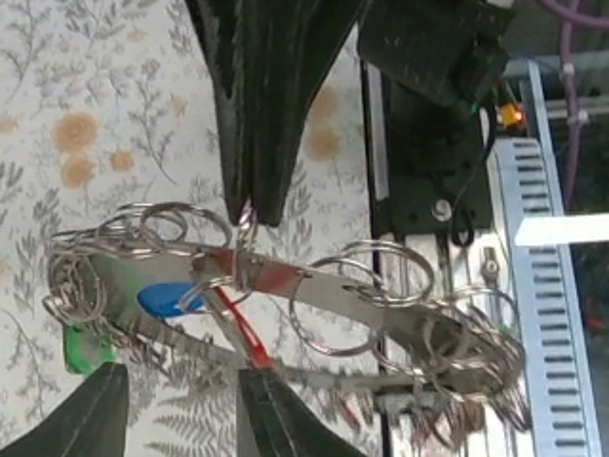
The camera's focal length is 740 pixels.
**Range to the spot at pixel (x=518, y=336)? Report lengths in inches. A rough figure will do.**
Maybe 21 inches.

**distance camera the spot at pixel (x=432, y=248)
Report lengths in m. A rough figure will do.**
I'd say 0.56 meters.

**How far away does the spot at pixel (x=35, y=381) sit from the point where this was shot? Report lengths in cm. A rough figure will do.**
Roughly 53 centimeters from the viewpoint.

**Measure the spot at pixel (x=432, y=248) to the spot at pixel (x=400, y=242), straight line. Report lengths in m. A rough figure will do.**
Close to 0.02 meters.

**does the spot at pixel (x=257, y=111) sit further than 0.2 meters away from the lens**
nope

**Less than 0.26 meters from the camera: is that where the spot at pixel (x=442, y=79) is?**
nope

